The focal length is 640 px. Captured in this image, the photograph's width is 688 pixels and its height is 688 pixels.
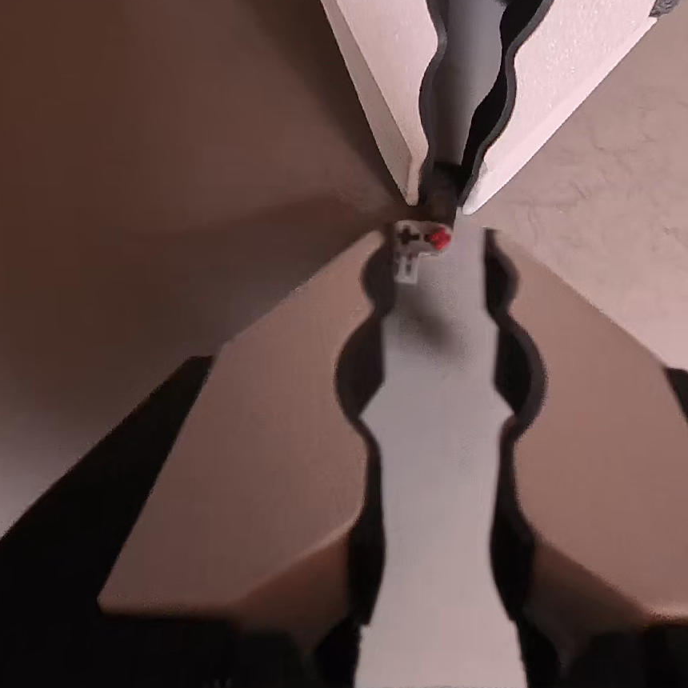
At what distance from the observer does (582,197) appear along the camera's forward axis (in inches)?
6.31

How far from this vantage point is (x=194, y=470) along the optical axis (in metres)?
0.08

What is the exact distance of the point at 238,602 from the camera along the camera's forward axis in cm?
6.8

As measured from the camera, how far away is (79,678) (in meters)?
0.06

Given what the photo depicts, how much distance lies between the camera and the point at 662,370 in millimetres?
88

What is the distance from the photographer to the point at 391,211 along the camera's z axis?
0.17 m

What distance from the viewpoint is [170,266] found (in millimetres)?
180
